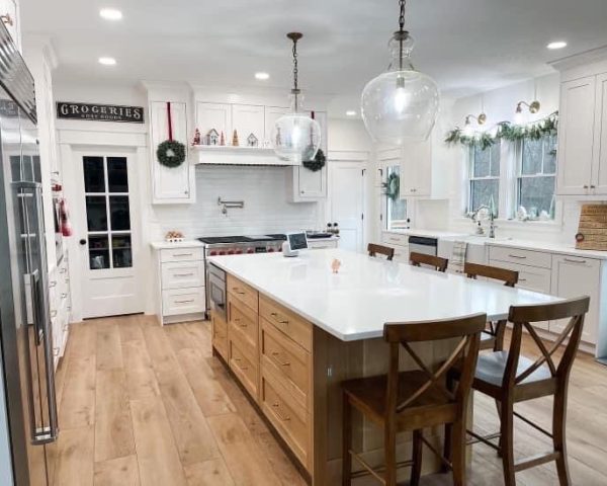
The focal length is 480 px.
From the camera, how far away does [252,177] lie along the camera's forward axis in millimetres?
6254

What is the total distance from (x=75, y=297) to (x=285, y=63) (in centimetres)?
351

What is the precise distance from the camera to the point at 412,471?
2.35 metres

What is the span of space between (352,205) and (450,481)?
231 inches

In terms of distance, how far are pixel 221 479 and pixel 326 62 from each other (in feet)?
12.2

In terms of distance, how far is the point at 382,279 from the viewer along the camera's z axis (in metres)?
2.96

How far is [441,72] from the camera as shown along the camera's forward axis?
505cm

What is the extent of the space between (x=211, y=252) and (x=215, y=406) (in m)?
2.42

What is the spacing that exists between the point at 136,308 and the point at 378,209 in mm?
4201

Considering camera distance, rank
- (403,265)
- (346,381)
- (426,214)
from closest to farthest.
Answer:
(346,381), (403,265), (426,214)

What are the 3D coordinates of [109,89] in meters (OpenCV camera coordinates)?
(-2.22, -1.75, 5.49)

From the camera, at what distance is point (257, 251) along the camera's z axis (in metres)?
5.68

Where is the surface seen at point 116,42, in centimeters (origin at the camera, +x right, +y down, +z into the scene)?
(-154, -166, 396)

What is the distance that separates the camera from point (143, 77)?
16.9 feet

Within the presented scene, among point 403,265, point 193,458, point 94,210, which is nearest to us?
point 193,458

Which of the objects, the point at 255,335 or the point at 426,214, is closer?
the point at 255,335

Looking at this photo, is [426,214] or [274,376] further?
[426,214]

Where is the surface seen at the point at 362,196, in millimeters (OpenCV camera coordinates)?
(993, -772, 8055)

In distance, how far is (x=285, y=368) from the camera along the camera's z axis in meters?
2.54

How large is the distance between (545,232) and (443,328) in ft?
13.4

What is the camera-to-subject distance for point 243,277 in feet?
10.2

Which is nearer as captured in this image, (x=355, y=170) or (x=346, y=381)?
(x=346, y=381)

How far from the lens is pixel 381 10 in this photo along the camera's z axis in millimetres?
3340
